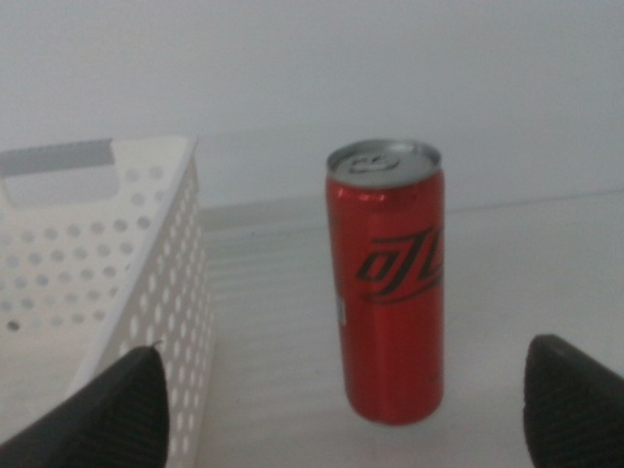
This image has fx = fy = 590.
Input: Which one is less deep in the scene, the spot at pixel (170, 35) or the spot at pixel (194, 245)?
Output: the spot at pixel (194, 245)
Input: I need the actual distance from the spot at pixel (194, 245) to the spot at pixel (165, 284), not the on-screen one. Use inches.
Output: roughly 3.0 inches
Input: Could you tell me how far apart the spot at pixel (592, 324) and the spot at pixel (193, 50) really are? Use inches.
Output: roughly 13.9 inches
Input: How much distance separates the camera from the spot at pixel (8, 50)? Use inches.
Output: roughly 18.3 inches
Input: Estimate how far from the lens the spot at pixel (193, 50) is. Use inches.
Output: roughly 18.3 inches
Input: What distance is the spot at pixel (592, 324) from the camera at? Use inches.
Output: roughly 14.9 inches
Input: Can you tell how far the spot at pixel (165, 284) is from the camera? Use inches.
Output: roughly 10.3 inches
